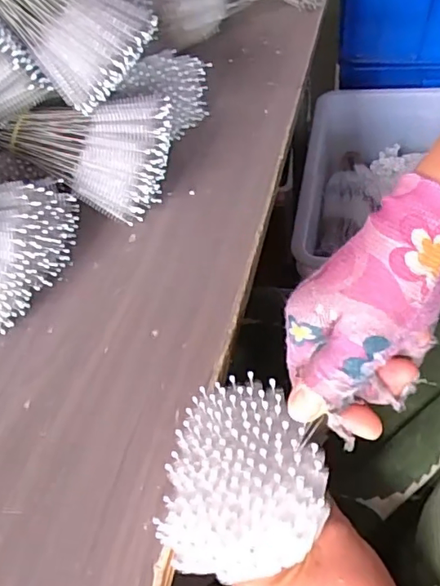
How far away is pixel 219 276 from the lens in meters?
0.397

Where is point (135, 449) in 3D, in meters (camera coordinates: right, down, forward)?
(-0.049, 0.089, 0.313)

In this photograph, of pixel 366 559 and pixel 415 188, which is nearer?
pixel 415 188

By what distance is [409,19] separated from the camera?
0.893 meters

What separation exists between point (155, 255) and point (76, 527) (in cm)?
20.6

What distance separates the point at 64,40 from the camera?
38.9cm

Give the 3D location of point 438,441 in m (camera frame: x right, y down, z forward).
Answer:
(0.146, 0.099, 0.366)

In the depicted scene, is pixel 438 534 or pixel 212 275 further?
pixel 212 275

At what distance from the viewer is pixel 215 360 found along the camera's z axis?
1.145 feet

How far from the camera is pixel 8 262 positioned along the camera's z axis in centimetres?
35.7

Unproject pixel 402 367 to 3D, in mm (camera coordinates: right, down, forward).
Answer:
(92, 37, 274)

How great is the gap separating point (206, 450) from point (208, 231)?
199 millimetres

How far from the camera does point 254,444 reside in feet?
0.903

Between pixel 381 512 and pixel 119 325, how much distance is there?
0.694 feet

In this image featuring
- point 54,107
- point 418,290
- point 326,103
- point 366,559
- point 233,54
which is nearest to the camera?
point 418,290

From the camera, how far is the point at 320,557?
0.294m

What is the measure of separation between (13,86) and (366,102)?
2.193 ft

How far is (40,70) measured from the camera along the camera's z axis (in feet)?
1.321

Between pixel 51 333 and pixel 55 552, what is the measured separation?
0.144m

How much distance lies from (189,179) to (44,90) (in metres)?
0.138

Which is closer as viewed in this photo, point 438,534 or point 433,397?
point 438,534

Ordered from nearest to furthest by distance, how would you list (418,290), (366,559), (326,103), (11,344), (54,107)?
(418,290) < (366,559) < (11,344) < (54,107) < (326,103)

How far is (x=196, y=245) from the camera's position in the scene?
425 millimetres
